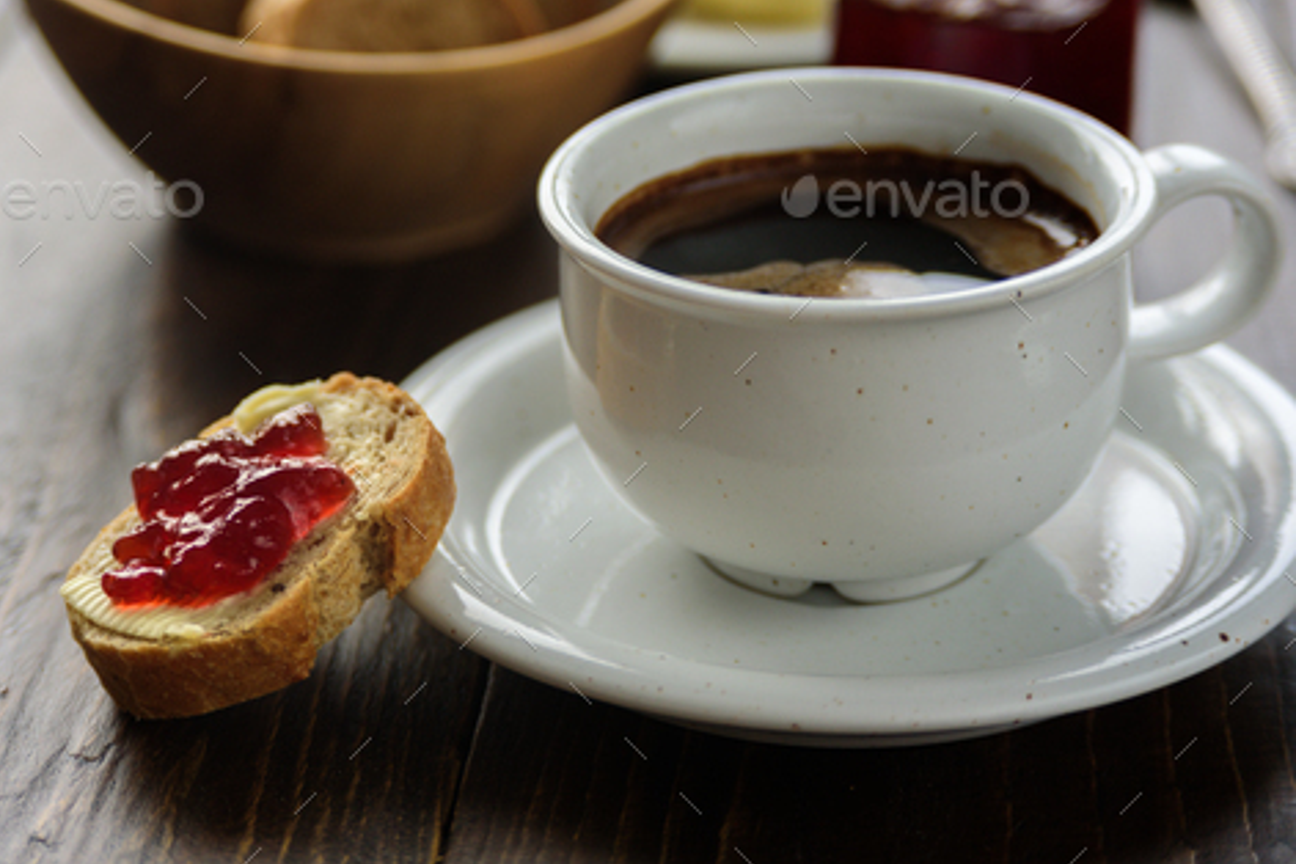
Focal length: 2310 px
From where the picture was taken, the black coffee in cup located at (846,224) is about 39.9 centimetres away.
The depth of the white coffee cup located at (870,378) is 34.1 centimetres.
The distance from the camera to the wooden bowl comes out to 46.7 centimetres.
